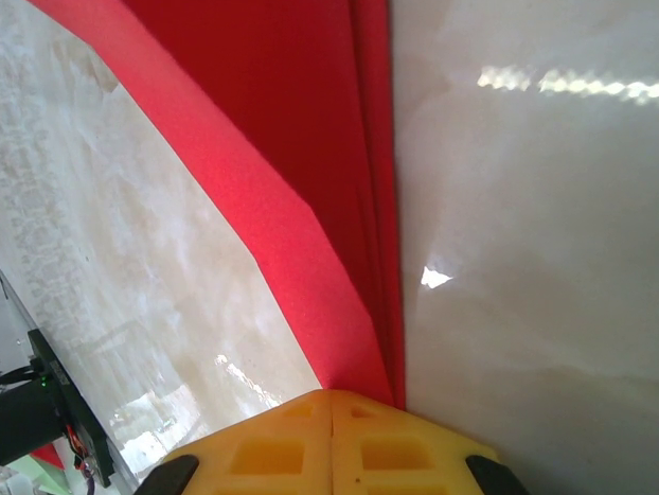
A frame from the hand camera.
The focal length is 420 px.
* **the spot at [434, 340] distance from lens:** 7 centimetres
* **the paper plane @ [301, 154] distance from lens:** 7 centimetres
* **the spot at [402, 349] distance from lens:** 7 centimetres
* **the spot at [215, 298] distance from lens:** 12 centimetres
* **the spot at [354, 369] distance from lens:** 8 centimetres
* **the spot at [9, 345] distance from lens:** 62 centimetres
